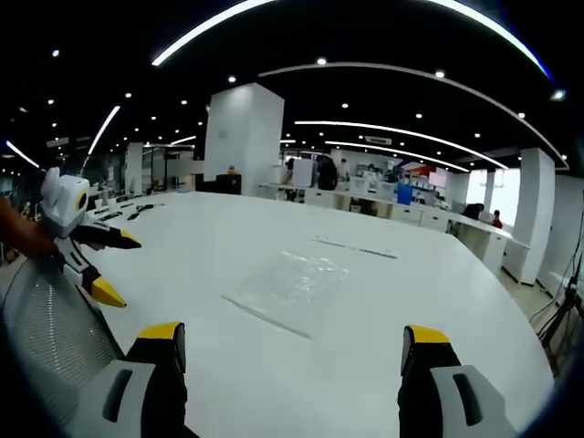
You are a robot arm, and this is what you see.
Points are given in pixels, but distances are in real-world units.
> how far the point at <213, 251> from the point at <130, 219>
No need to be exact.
0.61 m
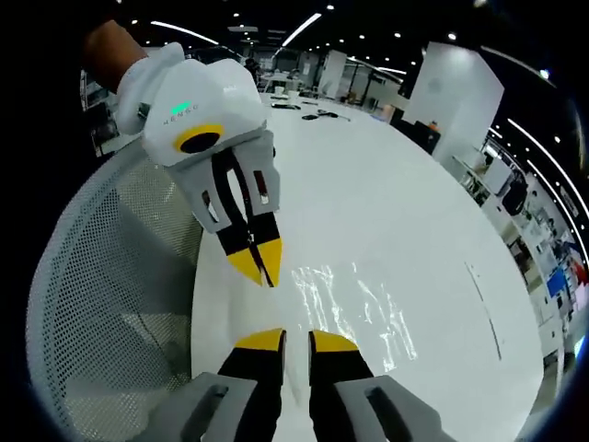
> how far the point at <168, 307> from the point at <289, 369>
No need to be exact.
0.16 m
